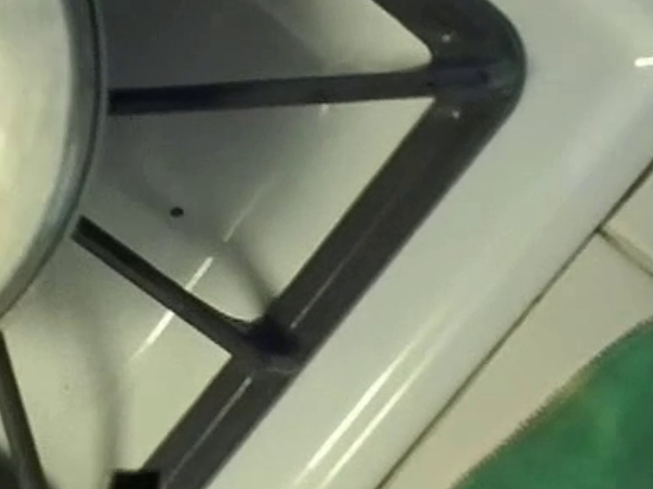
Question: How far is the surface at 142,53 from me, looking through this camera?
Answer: Around 386 mm.

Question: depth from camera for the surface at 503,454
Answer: Estimated at 393 mm.

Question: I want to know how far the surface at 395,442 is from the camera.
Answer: Maybe 396 mm.

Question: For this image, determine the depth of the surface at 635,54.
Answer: I'd estimate 382 mm.

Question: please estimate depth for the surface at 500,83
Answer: The camera is 373 mm from the surface at 500,83.

